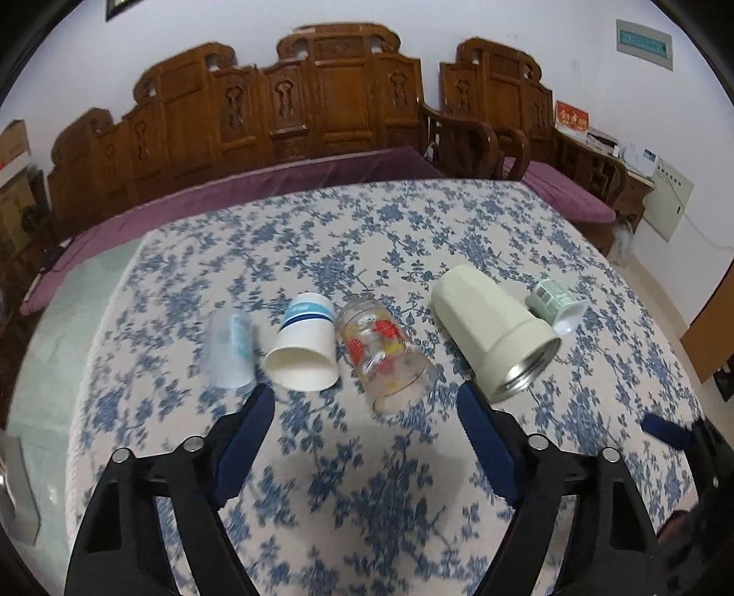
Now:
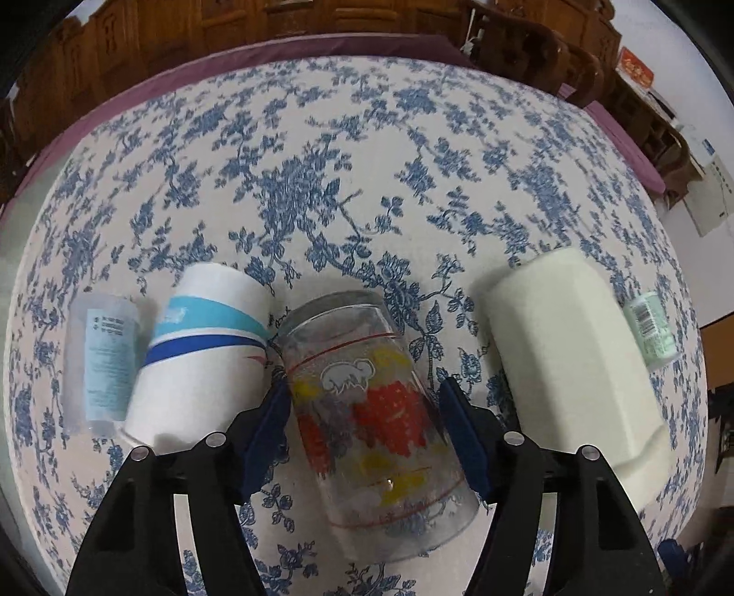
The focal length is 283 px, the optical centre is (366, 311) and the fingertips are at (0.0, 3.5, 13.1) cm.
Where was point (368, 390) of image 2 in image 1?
[375, 321]
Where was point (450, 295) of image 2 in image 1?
[417, 309]
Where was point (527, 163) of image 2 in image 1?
[462, 237]
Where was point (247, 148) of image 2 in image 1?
[298, 251]
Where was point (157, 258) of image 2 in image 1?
[255, 305]
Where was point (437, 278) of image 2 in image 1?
[409, 303]
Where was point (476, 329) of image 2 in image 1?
[433, 322]
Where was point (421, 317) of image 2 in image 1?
[403, 319]
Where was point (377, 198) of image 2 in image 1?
[374, 272]
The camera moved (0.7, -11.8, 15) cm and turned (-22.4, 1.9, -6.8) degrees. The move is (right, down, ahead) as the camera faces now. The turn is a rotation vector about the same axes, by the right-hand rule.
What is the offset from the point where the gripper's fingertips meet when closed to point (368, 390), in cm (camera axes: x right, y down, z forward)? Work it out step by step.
Same point in image 1: (375, 321)
Lens distortion: small
Without the rotation = (375, 321) rotated by (22.4, -1.9, 6.8) degrees = (371, 207)
Disparity in y = 207 - 390 = -183 px
Pixels from centre = 207 - 311 = -104 px
Depth = (focal length × move down - pixels from centre × move ahead) / disparity = (283 × (-11.8) - (-104) × 15) / (-183) = (-3339.4 - (-1560)) / (-183) = -1779.4 / (-183) = 9.7 cm
Right of the camera = (x - centre x) × depth / focal length = (368 - 366) × 9.7 / 283 = 0.1 cm
Down from the camera = (y - centre y) × depth / focal length = (390 - 311) × 9.7 / 283 = 2.7 cm
From the fingertips = (right, down, depth) - fingertips = (0.1, 2.7, 9.7) - (0.0, 3.5, 13.1) = (0.1, -0.8, -3.4) cm
If I closed now, would that point be between the fingertips? maybe
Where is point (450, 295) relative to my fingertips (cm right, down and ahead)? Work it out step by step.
Same point in image 1: (417, 309)
Lens distortion: small
Without the rotation = (417, 309) rotated by (22.4, -1.9, 6.8) degrees = (418, 199)
Disparity in y = 199 - 295 = -96 px
Pixels from centre = 199 - 311 = -112 px
Depth = (focal length × move down - pixels from centre × move ahead) / disparity = (283 × (-11.8) - (-112) × 15) / (-96) = (-3339.4 - (-1680)) / (-96) = -1659.4 / (-96) = 17.3 cm
Right of the camera ≈ 5.3 cm
Down from the camera ≈ -1.0 cm
From the fingertips = (right, down, depth) - fingertips = (5.3, -1.0, 17.3) - (0.0, 3.5, 13.1) = (5.3, -4.5, 4.2) cm
If I closed now, would that point be between the fingertips? no
